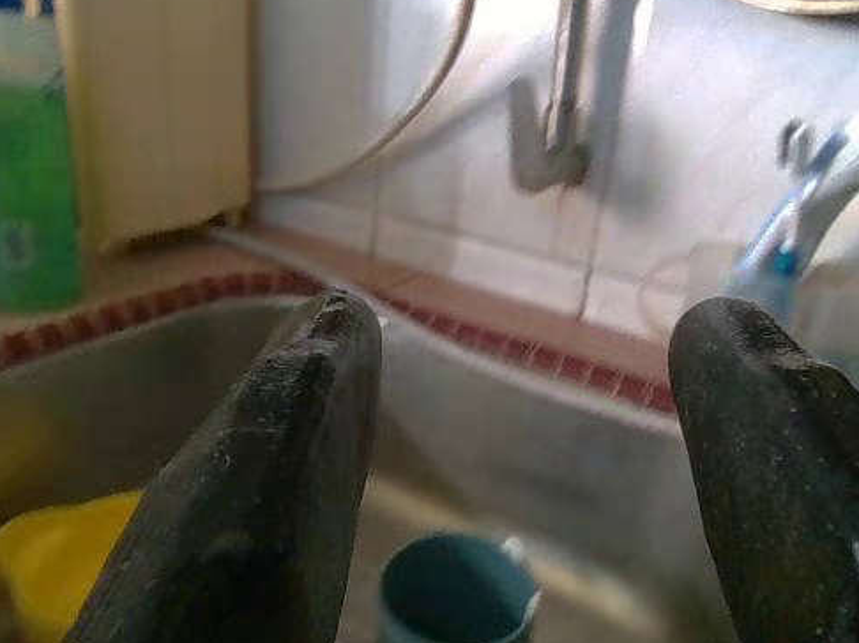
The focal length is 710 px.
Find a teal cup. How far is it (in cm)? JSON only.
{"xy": [456, 597], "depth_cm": 38.1}
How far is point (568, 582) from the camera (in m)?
0.449
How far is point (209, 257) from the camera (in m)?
0.551
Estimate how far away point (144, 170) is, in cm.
50.9
